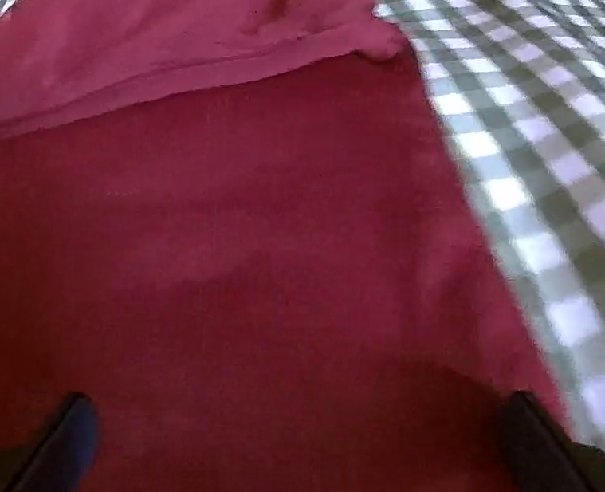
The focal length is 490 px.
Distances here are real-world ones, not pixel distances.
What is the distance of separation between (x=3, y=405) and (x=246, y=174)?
12.2cm

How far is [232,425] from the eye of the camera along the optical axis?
12.7 cm

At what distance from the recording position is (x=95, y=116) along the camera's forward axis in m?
0.225

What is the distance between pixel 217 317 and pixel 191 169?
0.069 meters

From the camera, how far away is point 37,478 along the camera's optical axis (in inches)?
3.07

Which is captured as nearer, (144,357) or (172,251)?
(144,357)

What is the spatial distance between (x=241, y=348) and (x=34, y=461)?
71mm

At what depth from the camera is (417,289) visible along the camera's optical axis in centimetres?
14.3

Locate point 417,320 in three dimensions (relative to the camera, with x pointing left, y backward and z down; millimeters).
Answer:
(-33, -138, 21)

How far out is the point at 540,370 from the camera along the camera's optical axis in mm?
121

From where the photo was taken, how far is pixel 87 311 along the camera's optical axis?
15.6 centimetres

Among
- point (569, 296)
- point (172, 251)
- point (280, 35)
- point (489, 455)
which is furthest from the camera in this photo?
point (280, 35)

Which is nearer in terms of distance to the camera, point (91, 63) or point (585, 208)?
point (585, 208)

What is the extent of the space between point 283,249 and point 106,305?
0.207ft

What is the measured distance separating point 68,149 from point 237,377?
0.484 ft

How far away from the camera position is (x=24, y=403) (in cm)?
13.8

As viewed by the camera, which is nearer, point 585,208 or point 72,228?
point 585,208

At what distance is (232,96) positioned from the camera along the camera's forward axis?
8.32 inches

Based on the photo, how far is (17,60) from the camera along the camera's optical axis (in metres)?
0.256

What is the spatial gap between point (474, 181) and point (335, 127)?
0.191 ft

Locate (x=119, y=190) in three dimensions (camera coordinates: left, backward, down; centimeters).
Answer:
(7.5, -19.0, -2.3)

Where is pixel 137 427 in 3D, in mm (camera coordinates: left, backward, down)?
(47, -129, 52)

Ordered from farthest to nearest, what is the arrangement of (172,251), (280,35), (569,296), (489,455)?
(280,35), (172,251), (569,296), (489,455)
